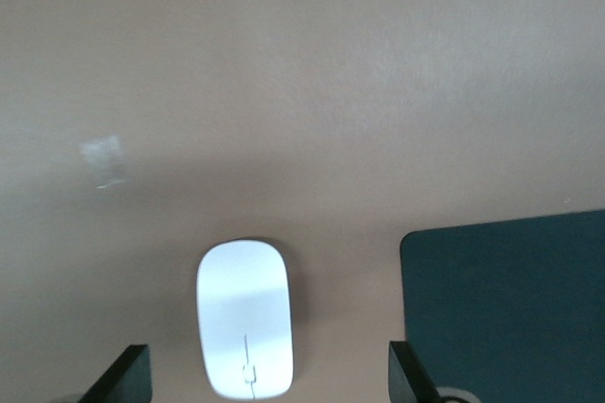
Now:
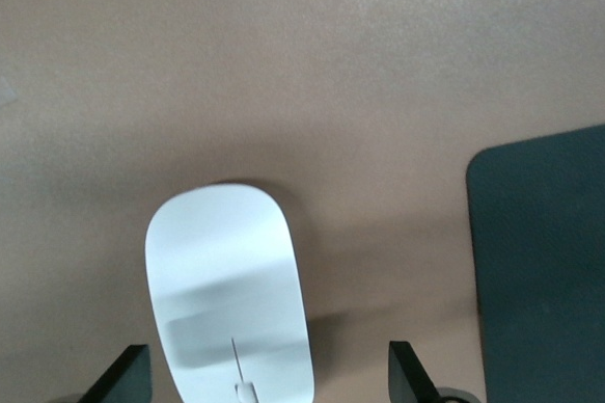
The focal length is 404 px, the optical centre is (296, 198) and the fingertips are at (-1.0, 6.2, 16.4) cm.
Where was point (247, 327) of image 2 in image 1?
[255, 328]
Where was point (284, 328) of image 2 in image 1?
[278, 331]
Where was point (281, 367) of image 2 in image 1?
[274, 357]
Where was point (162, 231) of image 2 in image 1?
[209, 266]
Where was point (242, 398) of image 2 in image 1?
[246, 376]
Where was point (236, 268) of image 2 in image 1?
[251, 291]
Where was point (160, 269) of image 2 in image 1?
[205, 287]
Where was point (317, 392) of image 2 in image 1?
[294, 377]
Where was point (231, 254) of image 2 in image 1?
[250, 283]
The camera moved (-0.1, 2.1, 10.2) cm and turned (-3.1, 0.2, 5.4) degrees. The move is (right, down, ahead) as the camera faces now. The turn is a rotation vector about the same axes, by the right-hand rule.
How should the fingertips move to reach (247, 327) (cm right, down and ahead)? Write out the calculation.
Match in image 1: (255, 328)
Lens distortion: small, but the point shifts too little to triangulate reliably
Depth by eye ≈ 15.7 cm
Right of the camera = (x − centre x) × depth / focal length = (247 − 296) × 15.7 / 404 = -1.9 cm
Down from the camera = (y − centre y) × depth / focal length = (327 − 198) × 15.7 / 404 = 5.0 cm
From the fingertips = (right, down, depth) − fingertips = (-1.9, 5.0, 15.7) − (-1.0, 6.2, 16.4) = (-0.9, -1.2, -0.7) cm
Would closing now pinch that exact spot? maybe
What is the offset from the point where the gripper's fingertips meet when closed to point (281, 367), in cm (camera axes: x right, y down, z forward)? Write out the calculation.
Match in image 1: (274, 357)
Lens distortion: small
With the camera's turn undone = (274, 357) rotated by (3.1, -0.2, -5.4) degrees = (287, 334)
Disparity in y = 334 − 367 = -33 px
Pixels from centre = 334 − 198 = 136 px
Depth = (focal length × move down − pixels from centre × move ahead) / disparity = (404 × 2.1 − 136 × 10.2) / (-33) = (848.4 − 1387.2) / (-33) = -538.8 / (-33) = 16.3 cm
Right of the camera = (x − centre x) × depth / focal length = (281 − 296) × 16.3 / 404 = -0.6 cm
Down from the camera = (y − centre y) × depth / focal length = (367 − 198) × 16.3 / 404 = 6.8 cm
From the fingertips = (right, down, depth) − fingertips = (-0.6, 6.8, 16.3) − (-1.0, 6.2, 16.4) = (0.4, 0.6, -0.1) cm
Would closing now pinch that exact spot? yes
